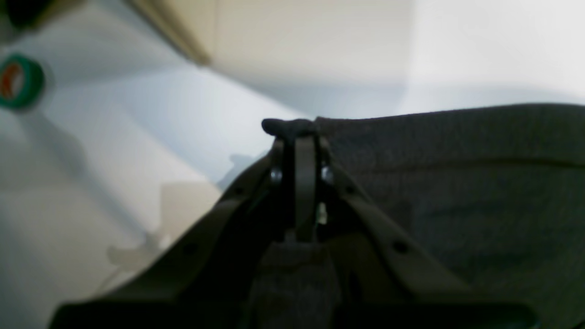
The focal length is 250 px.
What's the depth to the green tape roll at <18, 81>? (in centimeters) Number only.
22.3
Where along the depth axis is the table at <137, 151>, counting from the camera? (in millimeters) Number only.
219
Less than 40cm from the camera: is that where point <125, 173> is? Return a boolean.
True
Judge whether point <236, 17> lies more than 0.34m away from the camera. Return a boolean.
False
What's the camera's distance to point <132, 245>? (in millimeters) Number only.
220
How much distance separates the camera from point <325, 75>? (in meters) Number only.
0.204
